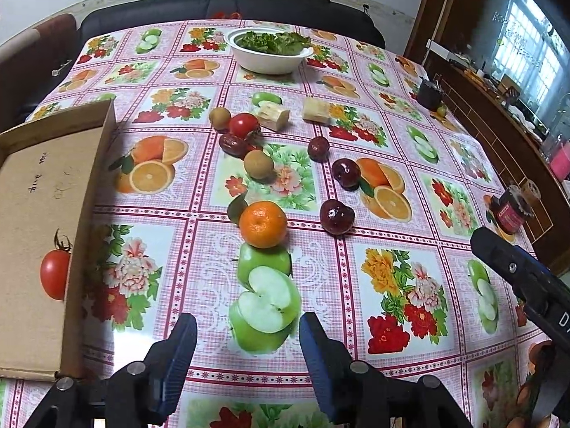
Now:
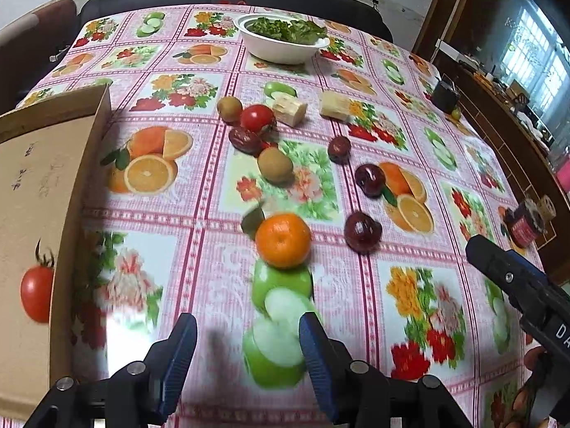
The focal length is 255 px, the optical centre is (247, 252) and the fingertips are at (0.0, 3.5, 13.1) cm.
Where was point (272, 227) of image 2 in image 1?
[252, 212]
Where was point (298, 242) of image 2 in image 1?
[274, 225]
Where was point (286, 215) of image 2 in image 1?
[264, 202]
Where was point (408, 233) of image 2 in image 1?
[385, 219]
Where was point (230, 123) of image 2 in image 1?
[220, 131]
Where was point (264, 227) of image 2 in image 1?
[245, 214]
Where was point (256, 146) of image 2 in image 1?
[242, 150]
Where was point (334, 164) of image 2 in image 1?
[314, 162]
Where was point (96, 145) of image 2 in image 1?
[104, 153]
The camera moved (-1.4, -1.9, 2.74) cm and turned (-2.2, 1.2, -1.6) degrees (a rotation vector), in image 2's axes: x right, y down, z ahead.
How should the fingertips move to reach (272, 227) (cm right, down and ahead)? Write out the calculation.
In image 1: (252, 212)
Lens distortion: small
Without the rotation = (252, 212) rotated by (2.2, -1.2, 1.6) degrees = (248, 202)
Parallax in y = 202 - 227 = -25 px
Pixels from centre = 202 - 252 = -50 px
Depth = (focal length * move down - pixels from centre * move ahead) / parallax = (255 * (-1.9) - (-50) * 2.74) / (-25) = (-484.5 - (-137)) / (-25) = -347.5 / (-25) = 13.9 cm
Right of the camera = (x - centre x) * depth / focal length = (272 - 247) * 13.9 / 255 = 1.4 cm
Down from the camera = (y - centre y) * depth / focal length = (227 - 252) * 13.9 / 255 = -1.4 cm
Offset = (right, down, depth) - fingertips = (1.4, -1.4, 13.9) - (0.0, 3.5, 13.1) = (1.4, -4.9, 0.8) cm
Between the fingers? no
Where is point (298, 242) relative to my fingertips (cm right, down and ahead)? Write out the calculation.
In image 1: (274, 225)
Lens distortion: small
Without the rotation = (274, 225) rotated by (2.2, -1.2, 1.6) degrees = (270, 216)
Parallax in x = 270 - 298 = -28 px
Pixels from centre = 270 - 247 = 23 px
Depth = (focal length * move right - pixels from centre * move ahead) / parallax = (255 * (-1.4) - 23 * 2.74) / (-28) = (-357 - 63.02) / (-28) = -420.02 / (-28) = 15.0 cm
Right of the camera = (x - centre x) * depth / focal length = (298 - 247) * 15.0 / 255 = 3.0 cm
Down from the camera = (y - centre y) * depth / focal length = (242 - 252) * 15.0 / 255 = -0.6 cm
Offset = (right, down, depth) - fingertips = (3.0, -0.6, 15.0) - (0.0, 3.5, 13.1) = (3.0, -4.1, 1.9) cm
Between the fingers? no
